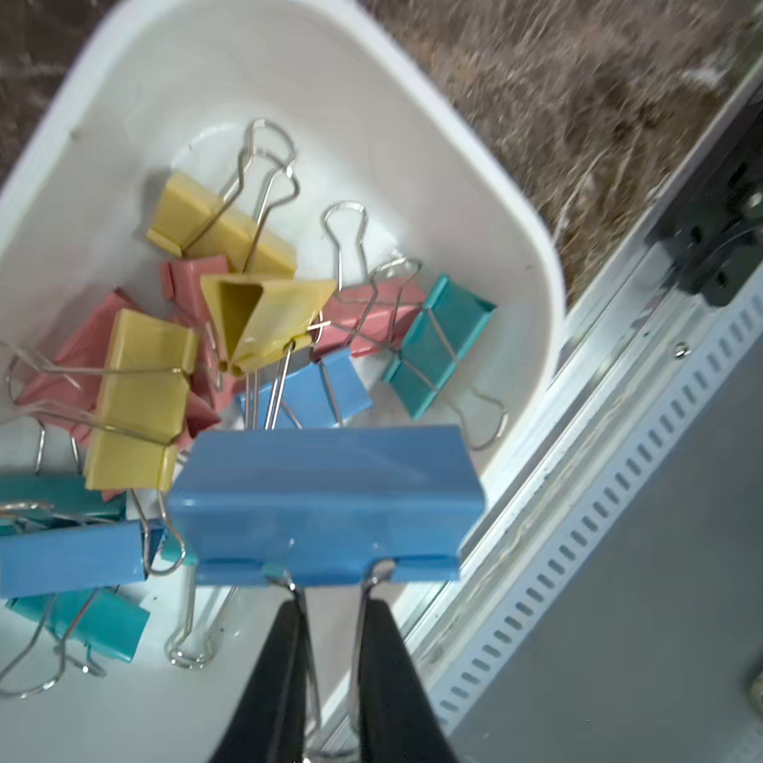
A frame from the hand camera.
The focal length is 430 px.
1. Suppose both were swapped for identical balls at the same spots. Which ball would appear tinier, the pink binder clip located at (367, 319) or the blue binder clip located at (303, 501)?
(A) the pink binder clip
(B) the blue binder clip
A
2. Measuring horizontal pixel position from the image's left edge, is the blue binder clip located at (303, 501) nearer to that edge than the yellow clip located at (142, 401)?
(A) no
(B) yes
A
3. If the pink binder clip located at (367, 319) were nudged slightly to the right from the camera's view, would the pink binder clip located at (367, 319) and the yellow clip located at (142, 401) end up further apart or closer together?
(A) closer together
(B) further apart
B
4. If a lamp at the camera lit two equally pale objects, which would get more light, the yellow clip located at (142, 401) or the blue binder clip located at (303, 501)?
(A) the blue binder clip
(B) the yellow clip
A
